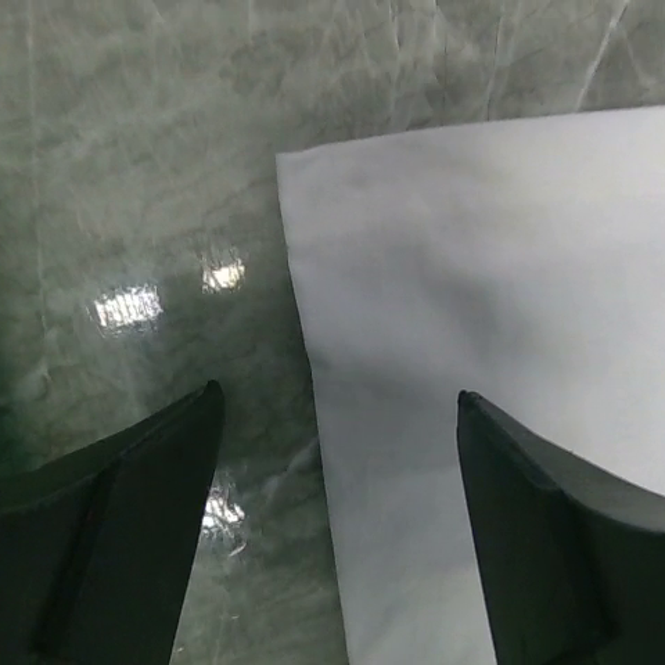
### What's the forward offset of the white cloth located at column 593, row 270 from the fingertips along the tool axis? Roughly is fine. Say it as you would aloud.
Four centimetres.

### Is the white cloth on the gripper's right or left side?
Right.

